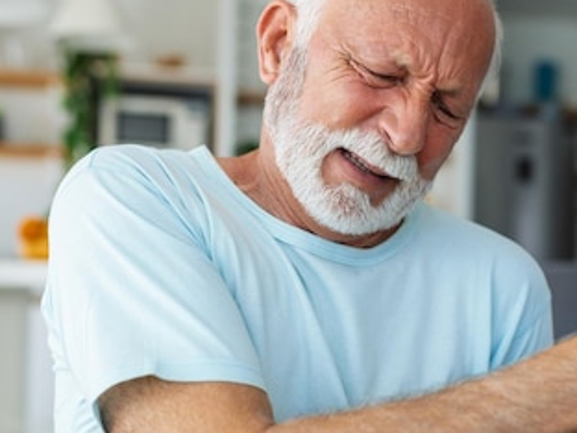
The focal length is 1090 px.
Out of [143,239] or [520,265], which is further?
[520,265]

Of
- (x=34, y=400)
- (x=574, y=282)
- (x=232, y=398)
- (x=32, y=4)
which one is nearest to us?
(x=232, y=398)

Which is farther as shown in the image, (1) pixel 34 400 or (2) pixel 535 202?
(2) pixel 535 202

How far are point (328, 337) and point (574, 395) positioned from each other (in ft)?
1.05

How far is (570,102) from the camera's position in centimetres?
673

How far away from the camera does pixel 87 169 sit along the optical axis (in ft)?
3.43

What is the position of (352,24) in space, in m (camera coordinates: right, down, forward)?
(0.06, -0.19, 1.07)

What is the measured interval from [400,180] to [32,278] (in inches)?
106

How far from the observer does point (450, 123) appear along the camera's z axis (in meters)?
1.12

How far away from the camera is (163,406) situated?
0.87 m

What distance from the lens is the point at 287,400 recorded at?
1.04 meters

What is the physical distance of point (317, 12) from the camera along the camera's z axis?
1.10 meters

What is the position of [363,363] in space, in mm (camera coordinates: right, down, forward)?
(74, 145, 1067)

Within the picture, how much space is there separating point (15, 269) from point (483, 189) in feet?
10.8

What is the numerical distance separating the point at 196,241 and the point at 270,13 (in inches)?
11.1

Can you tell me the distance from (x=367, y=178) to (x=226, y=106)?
493 cm

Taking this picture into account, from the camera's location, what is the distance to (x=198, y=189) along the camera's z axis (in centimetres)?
108

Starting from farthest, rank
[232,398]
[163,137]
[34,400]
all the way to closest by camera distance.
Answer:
[163,137] → [34,400] → [232,398]

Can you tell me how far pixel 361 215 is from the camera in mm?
1087

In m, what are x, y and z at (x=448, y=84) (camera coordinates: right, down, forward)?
(0.16, -0.13, 1.07)

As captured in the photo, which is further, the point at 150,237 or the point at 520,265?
the point at 520,265

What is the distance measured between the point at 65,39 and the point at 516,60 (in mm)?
3327

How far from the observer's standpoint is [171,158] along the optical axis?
111 centimetres
